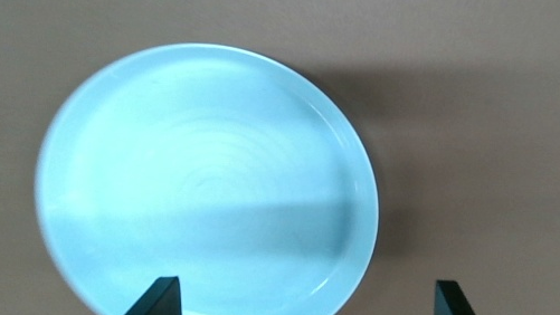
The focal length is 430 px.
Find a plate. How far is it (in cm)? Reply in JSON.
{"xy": [209, 200], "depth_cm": 24.9}
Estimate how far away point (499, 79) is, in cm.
23.4
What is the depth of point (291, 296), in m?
0.26
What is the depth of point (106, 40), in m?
0.23
